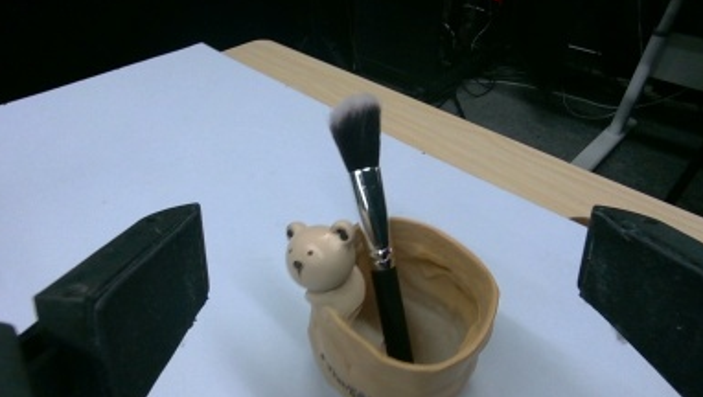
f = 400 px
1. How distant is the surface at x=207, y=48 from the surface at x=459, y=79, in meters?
Around 1.42 meters
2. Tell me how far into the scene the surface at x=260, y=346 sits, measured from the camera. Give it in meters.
Around 0.23 meters
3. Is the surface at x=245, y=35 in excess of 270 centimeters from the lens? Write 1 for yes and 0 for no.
0
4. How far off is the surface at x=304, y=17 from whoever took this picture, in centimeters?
Around 152 centimeters
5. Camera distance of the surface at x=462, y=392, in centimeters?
Around 21 centimeters
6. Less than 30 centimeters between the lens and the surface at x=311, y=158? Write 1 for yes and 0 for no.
0
